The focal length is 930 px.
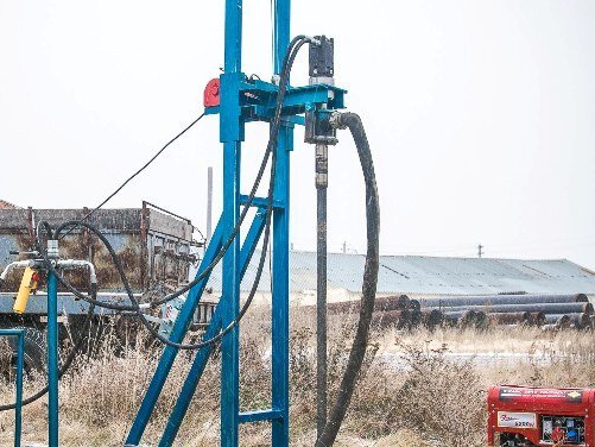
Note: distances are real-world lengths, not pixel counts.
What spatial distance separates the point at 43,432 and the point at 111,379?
0.86m

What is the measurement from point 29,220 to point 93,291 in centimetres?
597

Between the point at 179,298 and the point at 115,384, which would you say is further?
the point at 179,298

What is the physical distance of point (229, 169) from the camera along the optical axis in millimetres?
6156

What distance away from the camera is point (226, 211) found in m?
6.11

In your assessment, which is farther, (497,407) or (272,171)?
(497,407)

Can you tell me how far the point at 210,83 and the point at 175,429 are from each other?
236 cm

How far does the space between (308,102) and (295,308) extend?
66.1 feet

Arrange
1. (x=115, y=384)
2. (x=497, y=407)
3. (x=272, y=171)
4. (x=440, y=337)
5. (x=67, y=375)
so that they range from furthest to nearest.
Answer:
(x=440, y=337)
(x=67, y=375)
(x=115, y=384)
(x=497, y=407)
(x=272, y=171)

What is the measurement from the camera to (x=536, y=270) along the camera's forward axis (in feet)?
184

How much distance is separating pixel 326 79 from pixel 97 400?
15.5ft

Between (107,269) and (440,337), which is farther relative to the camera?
(440,337)

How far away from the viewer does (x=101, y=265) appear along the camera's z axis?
39.8ft

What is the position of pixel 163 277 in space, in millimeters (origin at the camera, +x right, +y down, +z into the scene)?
(-1817, 731, 12457)

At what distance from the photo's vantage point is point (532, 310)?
28764mm

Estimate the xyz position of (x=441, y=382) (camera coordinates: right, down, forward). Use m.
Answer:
(1.44, 1.60, 9.43)

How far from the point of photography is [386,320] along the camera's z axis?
24.8 m

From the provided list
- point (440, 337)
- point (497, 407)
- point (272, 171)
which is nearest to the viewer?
point (272, 171)

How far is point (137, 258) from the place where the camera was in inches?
470

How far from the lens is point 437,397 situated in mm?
8394

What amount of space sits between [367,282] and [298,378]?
5.30 meters

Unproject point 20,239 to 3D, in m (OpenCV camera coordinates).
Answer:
(-3.72, 0.21, 12.27)

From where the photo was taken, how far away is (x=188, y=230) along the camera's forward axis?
13592 millimetres
